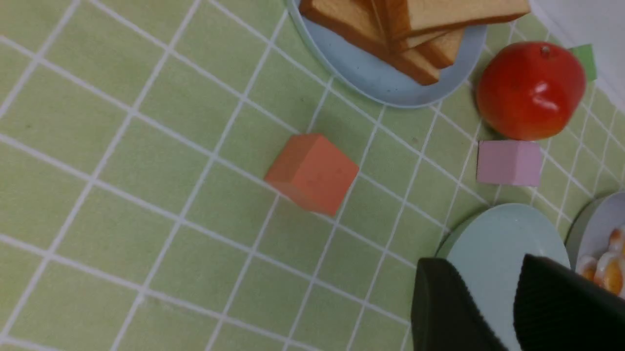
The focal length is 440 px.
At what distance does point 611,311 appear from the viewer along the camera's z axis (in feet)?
0.281

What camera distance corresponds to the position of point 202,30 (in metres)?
0.254

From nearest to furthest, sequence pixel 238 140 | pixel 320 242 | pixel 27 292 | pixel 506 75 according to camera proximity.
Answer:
pixel 27 292, pixel 238 140, pixel 320 242, pixel 506 75

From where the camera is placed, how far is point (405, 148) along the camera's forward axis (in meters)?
0.337

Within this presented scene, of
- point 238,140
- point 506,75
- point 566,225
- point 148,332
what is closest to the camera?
point 148,332

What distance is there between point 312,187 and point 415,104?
11.7cm

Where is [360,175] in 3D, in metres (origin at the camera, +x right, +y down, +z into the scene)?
(0.032, -0.004, 0.313)

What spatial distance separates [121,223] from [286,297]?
4.32 inches

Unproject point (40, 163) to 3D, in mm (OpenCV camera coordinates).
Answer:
(-130, -8, 209)

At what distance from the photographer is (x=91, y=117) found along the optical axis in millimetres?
222

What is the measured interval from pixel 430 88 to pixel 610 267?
0.985ft

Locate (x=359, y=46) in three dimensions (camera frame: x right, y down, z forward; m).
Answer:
(0.031, -0.094, 0.308)

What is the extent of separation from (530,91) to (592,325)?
0.270m

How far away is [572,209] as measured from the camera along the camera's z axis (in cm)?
46.4

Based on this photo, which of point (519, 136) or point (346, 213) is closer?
point (346, 213)

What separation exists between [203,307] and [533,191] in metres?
0.331

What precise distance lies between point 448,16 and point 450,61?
57mm

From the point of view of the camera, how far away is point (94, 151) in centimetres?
22.2

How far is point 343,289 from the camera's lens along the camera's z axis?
30.4cm

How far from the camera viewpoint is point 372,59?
31.7cm

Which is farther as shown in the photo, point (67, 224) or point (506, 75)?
point (506, 75)

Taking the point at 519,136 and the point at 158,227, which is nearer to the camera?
the point at 158,227

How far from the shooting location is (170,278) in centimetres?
24.1
